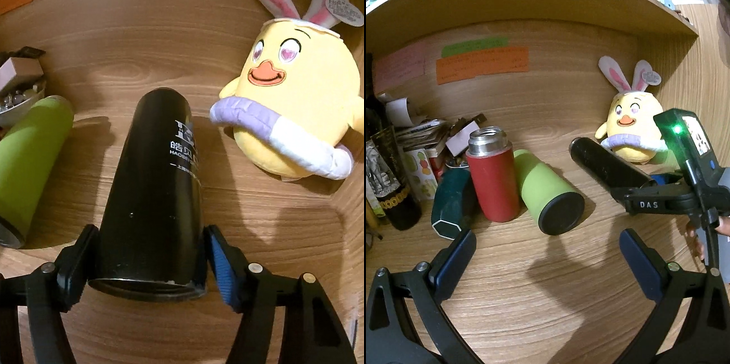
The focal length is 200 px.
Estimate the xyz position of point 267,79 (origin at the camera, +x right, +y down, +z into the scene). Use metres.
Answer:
(0.081, -0.091, 0.149)

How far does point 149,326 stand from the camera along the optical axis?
0.104 metres

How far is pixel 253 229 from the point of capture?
165mm

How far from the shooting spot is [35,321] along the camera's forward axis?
0.037 metres

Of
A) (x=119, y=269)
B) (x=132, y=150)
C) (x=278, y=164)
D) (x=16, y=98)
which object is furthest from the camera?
(x=16, y=98)

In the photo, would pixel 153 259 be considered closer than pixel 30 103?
Yes

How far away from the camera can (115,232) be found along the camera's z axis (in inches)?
3.41

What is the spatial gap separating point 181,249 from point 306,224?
0.160 m

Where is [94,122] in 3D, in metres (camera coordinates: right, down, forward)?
(-0.124, -0.087, 0.255)

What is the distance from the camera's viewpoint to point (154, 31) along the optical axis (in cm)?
21.2

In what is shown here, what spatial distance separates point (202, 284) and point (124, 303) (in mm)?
62

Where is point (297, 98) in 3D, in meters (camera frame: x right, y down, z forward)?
(0.098, -0.066, 0.131)

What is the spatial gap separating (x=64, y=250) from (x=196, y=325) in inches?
3.86

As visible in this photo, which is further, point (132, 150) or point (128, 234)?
point (132, 150)

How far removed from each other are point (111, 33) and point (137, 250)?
0.285 meters

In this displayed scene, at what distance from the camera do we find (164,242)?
0.275ft

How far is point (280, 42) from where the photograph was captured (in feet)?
0.437

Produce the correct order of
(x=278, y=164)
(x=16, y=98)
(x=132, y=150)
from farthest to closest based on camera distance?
1. (x=16, y=98)
2. (x=278, y=164)
3. (x=132, y=150)

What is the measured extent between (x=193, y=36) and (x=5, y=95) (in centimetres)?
29.4

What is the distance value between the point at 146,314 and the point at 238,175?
16.1 centimetres

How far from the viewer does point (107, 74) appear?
0.840 feet

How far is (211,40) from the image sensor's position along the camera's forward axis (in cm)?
22.2

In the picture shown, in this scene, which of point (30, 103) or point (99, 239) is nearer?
point (99, 239)
